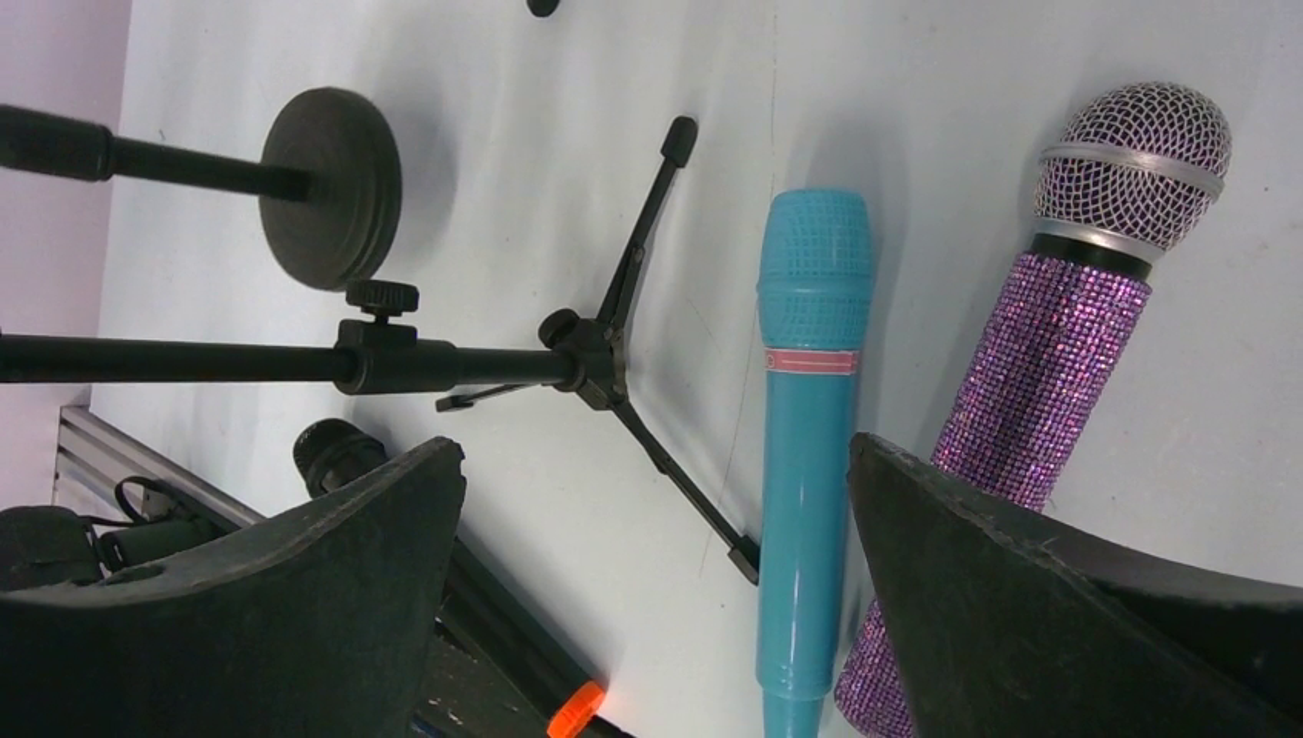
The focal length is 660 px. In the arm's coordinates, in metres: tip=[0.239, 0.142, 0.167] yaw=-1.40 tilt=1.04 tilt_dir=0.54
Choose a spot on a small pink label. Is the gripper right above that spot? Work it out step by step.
Small pink label: at (784, 360)
Spot straight below the gripper: (820, 430)
Offset right in the picture ≈ -0.012 m
Offset up in the picture ≈ 0.026 m
Picture right, in the arm's axes = (cos(yaw), sin(yaw)) = (cos(-1.40), sin(-1.40)) = (0.170, -0.985)
Picture up, in the arm's axes = (-sin(yaw), cos(yaw)) = (0.985, 0.170)
Move = offset right · picture right + offset up · picture up = -0.012 · (0.170, -0.985) + 0.026 · (0.985, 0.170) = (0.024, 0.016) m
Target = tip + move = (0.239, 0.142) + (0.024, 0.016) = (0.263, 0.158) m
Length of the move = √(0.024² + 0.016²) = 0.029 m
Lined up (within 0.02 m)? 0.029 ≥ 0.02, so no
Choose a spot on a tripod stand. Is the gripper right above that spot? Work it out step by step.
Tripod stand: at (381, 362)
Spot straight below the gripper: (820, 430)
Offset right in the picture ≈ -0.100 m
Offset up in the picture ≈ 0.022 m
Picture right, in the arm's axes = (cos(yaw), sin(yaw)) = (cos(-1.40), sin(-1.40)) = (0.170, -0.985)
Picture up, in the arm's axes = (-sin(yaw), cos(yaw)) = (0.985, 0.170)
Move = offset right · picture right + offset up · picture up = -0.100 · (0.170, -0.985) + 0.022 · (0.985, 0.170) = (0.005, 0.102) m
Target = tip + move = (0.239, 0.142) + (0.005, 0.102) = (0.244, 0.244) m
Length of the move = √(0.005² + 0.102²) = 0.102 m
Lined up (within 0.02 m)? 0.102 ≥ 0.02, so no
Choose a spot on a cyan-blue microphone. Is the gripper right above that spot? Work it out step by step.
Cyan-blue microphone: at (816, 257)
Spot straight below the gripper: (820, 430)
Offset right in the picture ≈ 0.004 m
Offset up in the picture ≈ 0.063 m
Picture right, in the arm's axes = (cos(yaw), sin(yaw)) = (cos(-1.40), sin(-1.40)) = (0.170, -0.985)
Picture up, in the arm's axes = (-sin(yaw), cos(yaw)) = (0.985, 0.170)
Move = offset right · picture right + offset up · picture up = 0.004 · (0.170, -0.985) + 0.063 · (0.985, 0.170) = (0.063, 0.007) m
Target = tip + move = (0.239, 0.142) + (0.063, 0.007) = (0.302, 0.149) m
Length of the move = √(0.063² + 0.007²) = 0.063 m
Lined up (within 0.02 m)? 0.063 ≥ 0.02, so no
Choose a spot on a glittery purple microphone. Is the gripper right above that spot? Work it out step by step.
Glittery purple microphone: at (1133, 168)
Spot straight below the gripper: (820, 430)
Offset right in the picture ≈ 0.100 m
Offset up in the picture ≈ 0.079 m
Picture right, in the arm's axes = (cos(yaw), sin(yaw)) = (cos(-1.40), sin(-1.40)) = (0.170, -0.985)
Picture up, in the arm's axes = (-sin(yaw), cos(yaw)) = (0.985, 0.170)
Move = offset right · picture right + offset up · picture up = 0.100 · (0.170, -0.985) + 0.079 · (0.985, 0.170) = (0.095, -0.085) m
Target = tip + move = (0.239, 0.142) + (0.095, -0.085) = (0.334, 0.057) m
Length of the move = √(0.095² + (-0.085)²) = 0.127 m
Lined up (within 0.02 m)? 0.127 ≥ 0.02, so no
